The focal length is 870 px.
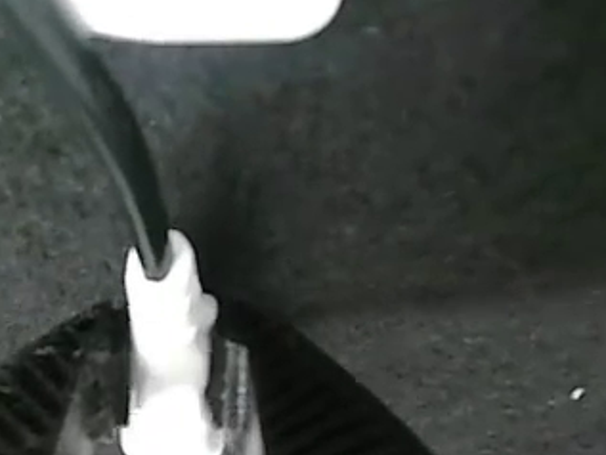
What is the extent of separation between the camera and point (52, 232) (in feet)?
0.381

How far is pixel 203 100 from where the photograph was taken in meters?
0.097

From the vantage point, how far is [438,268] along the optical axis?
4.60 inches

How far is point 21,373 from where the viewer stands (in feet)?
0.355

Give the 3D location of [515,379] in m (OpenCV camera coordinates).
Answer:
(0.031, 0.023, 0.135)

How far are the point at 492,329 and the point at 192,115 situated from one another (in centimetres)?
5.5

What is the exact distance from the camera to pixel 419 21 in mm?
89

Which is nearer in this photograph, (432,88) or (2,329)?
(432,88)

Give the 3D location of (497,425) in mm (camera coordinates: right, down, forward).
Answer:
(31, 32, 145)

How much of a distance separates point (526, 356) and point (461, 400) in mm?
15

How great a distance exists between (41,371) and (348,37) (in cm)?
5.7

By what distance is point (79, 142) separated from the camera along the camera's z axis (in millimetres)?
103

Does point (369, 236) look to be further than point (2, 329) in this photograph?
No

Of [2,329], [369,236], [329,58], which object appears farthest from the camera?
[2,329]

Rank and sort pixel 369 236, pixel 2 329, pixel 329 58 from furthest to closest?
pixel 2 329 → pixel 369 236 → pixel 329 58

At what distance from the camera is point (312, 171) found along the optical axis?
0.105m

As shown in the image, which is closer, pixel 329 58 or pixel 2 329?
pixel 329 58

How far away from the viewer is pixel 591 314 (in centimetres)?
12.2

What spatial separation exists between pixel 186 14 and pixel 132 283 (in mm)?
52

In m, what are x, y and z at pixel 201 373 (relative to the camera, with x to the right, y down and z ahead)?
(-0.014, 0.021, 0.122)

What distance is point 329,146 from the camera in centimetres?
10.2

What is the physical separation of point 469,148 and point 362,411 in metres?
0.034

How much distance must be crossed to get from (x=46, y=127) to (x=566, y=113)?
2.30 inches
